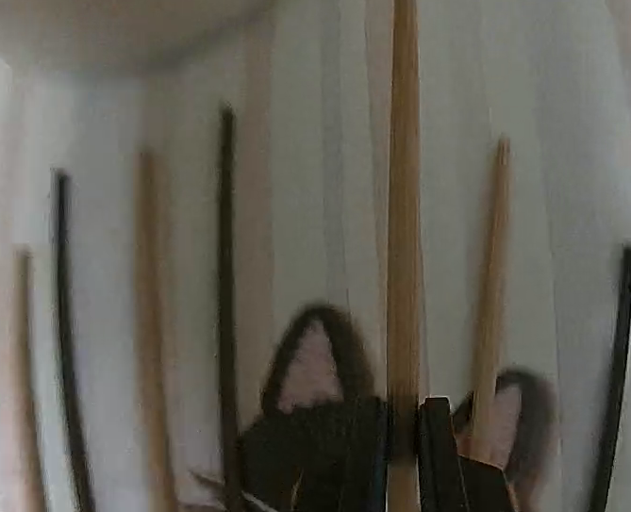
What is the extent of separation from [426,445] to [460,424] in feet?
0.131

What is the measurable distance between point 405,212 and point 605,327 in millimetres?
62

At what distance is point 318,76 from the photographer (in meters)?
0.152

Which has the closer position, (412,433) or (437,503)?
(437,503)

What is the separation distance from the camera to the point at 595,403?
0.433 feet

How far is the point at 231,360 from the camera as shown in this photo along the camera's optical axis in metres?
0.141

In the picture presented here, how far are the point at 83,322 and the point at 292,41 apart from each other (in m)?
0.094

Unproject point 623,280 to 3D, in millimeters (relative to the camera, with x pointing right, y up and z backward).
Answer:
(80, -6, -137)

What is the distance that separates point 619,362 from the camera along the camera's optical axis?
133 millimetres

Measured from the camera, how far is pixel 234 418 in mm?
139

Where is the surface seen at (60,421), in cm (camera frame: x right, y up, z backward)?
(-7.0, -4.3, -14.2)

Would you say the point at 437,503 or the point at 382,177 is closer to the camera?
the point at 437,503

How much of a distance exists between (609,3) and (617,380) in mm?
113

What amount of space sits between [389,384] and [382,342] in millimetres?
21

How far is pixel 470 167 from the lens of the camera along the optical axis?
0.474 feet

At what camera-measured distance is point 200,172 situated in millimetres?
150

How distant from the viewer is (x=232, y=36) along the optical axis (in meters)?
0.156

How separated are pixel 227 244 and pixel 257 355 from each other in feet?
0.094

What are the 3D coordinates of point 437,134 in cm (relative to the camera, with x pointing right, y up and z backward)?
(3.1, 3.2, -14.7)

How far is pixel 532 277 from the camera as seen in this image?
13.9 cm

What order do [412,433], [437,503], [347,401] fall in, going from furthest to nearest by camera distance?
[347,401], [412,433], [437,503]

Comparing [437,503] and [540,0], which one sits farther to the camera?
[540,0]

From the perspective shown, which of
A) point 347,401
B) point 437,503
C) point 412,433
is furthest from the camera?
point 347,401
